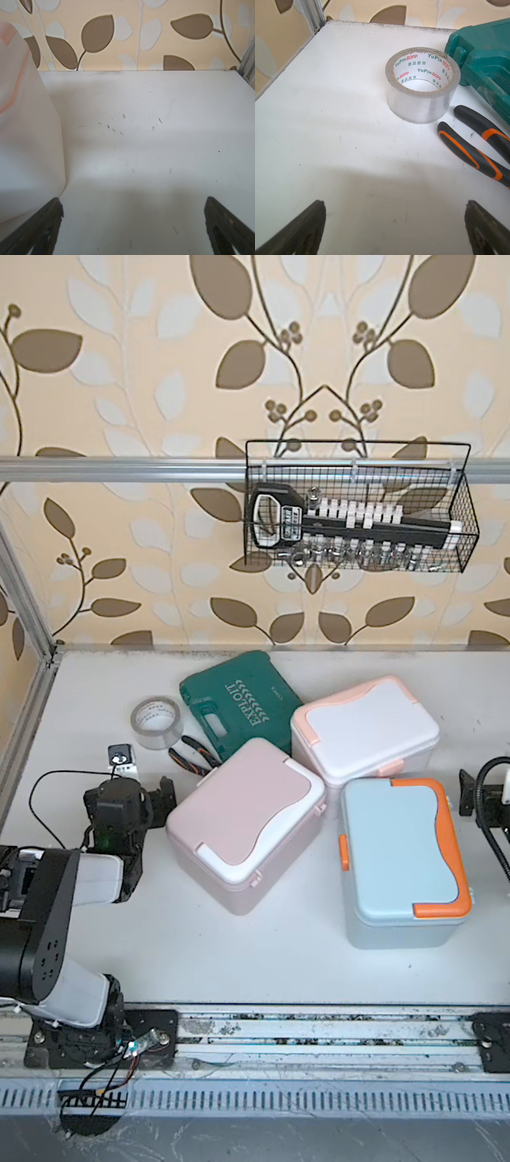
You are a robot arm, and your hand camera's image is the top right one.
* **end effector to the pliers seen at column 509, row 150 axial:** 6.4 cm.
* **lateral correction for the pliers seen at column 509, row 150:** Right.
